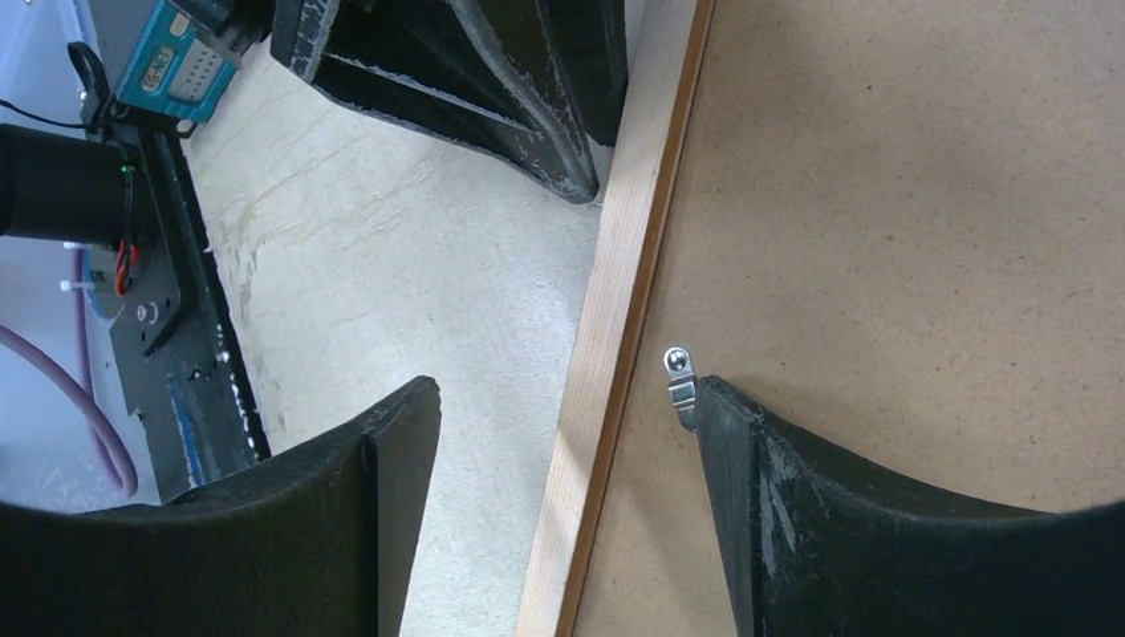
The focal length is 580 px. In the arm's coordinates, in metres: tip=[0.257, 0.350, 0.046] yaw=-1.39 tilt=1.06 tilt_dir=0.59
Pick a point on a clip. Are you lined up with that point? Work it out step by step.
Clip: pixel (681, 385)
Where the gripper would land if it went straight down: (606, 383)
Error right in the picture ≈ 0.020 m
Error up in the picture ≈ -0.001 m
Picture right, in the arm's axes = (cos(yaw), sin(yaw)) = (cos(-1.39), sin(-1.39)) = (0.180, -0.984)
Picture up, in the arm's axes = (-sin(yaw), cos(yaw)) = (0.984, 0.180)
Move = error right * picture right + error up * picture up = 0.020 * (0.180, -0.984) + (-0.001) * (0.984, 0.180) = (0.003, -0.020) m
New position = tip + move = (0.257, 0.350) + (0.003, -0.020) = (0.260, 0.330) m
Distance to move = sqrt(0.003^2 + (-0.020)^2) = 0.02022 m
Lined up (within 0.02 m)? 0.02022 >= 0.02, so no
